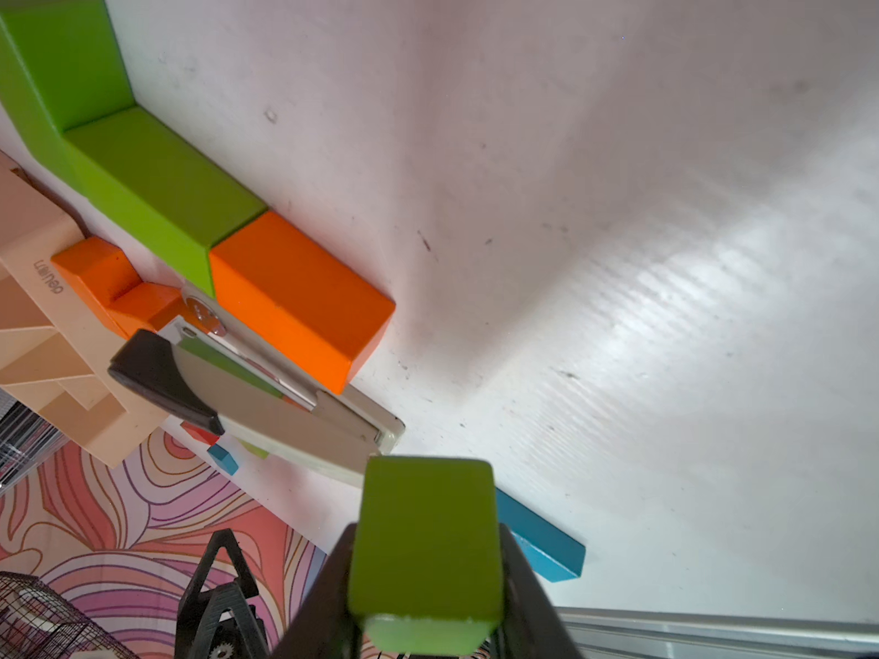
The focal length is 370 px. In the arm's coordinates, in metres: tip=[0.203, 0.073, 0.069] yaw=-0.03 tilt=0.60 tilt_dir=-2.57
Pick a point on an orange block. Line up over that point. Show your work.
Orange block: pixel (293, 294)
Where the gripper would land: (436, 543)
Gap right in the picture ≈ -0.076 m
Gap up in the picture ≈ 0.021 m
Picture right, in the arm's axes = (cos(yaw), sin(yaw)) = (cos(-0.03), sin(-0.03)) = (1.000, -0.030)
Picture up, in the arm's axes = (-sin(yaw), cos(yaw)) = (0.030, 1.000)
Move = gap right * picture right + gap up * picture up = -0.076 * (1.000, -0.030) + 0.021 * (0.030, 1.000) = (-0.075, 0.023) m
Target = tip + move = (0.203, 0.073) + (-0.075, 0.023) = (0.128, 0.096) m
Distance to move = sqrt((-0.075)^2 + 0.023^2) = 0.078 m
Lined up before moving (within 0.02 m)? 0.078 >= 0.02, so no
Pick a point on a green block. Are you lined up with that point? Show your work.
Green block: pixel (426, 559)
Where the gripper would land: (436, 543)
Gap right in the picture ≈ 0.002 m
Gap up in the picture ≈ 0.020 m, ignoring height (the point only appears below the landing spot because of the viewpoint)
Picture right, in the arm's axes = (cos(yaw), sin(yaw)) = (cos(-0.03), sin(-0.03)) = (1.000, -0.030)
Picture up, in the arm's axes = (-sin(yaw), cos(yaw)) = (0.030, 1.000)
Move = gap right * picture right + gap up * picture up = 0.002 * (1.000, -0.030) + 0.020 * (0.030, 1.000) = (0.003, 0.020) m
Target = tip + move = (0.203, 0.073) + (0.003, 0.020) = (0.206, 0.093) m
Distance to move = sqrt(0.003^2 + 0.020^2) = 0.02022 m
Lined up (within 0.02 m)? 0.02022 >= 0.02, so no
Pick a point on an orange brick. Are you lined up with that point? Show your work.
Orange brick: pixel (153, 302)
Where the gripper would land: (436, 543)
Gap right in the picture ≈ -0.228 m
Gap up in the picture ≈ -0.052 m, ignoring height (the point only appears above the landing spot because of the viewpoint)
Picture right, in the arm's axes = (cos(yaw), sin(yaw)) = (cos(-0.03), sin(-0.03)) = (1.000, -0.030)
Picture up, in the arm's axes = (-sin(yaw), cos(yaw)) = (0.030, 1.000)
Move = gap right * picture right + gap up * picture up = -0.228 * (1.000, -0.030) + (-0.052) * (0.030, 1.000) = (-0.230, -0.045) m
Target = tip + move = (0.203, 0.073) + (-0.230, -0.045) = (-0.027, 0.028) m
Distance to move = sqrt((-0.230)^2 + (-0.045)^2) = 0.234 m
Lined up (within 0.02 m)? 0.234 >= 0.02, so no
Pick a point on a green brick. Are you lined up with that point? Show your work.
Green brick: pixel (42, 45)
Where the gripper would land: (436, 543)
Gap right in the picture ≈ -0.153 m
Gap up in the picture ≈ 0.081 m
Picture right, in the arm's axes = (cos(yaw), sin(yaw)) = (cos(-0.03), sin(-0.03)) = (1.000, -0.030)
Picture up, in the arm's axes = (-sin(yaw), cos(yaw)) = (0.030, 1.000)
Move = gap right * picture right + gap up * picture up = -0.153 * (1.000, -0.030) + 0.081 * (0.030, 1.000) = (-0.151, 0.086) m
Target = tip + move = (0.203, 0.073) + (-0.151, 0.086) = (0.052, 0.159) m
Distance to move = sqrt((-0.151)^2 + 0.086^2) = 0.174 m
Lined up (within 0.02 m)? 0.174 >= 0.02, so no
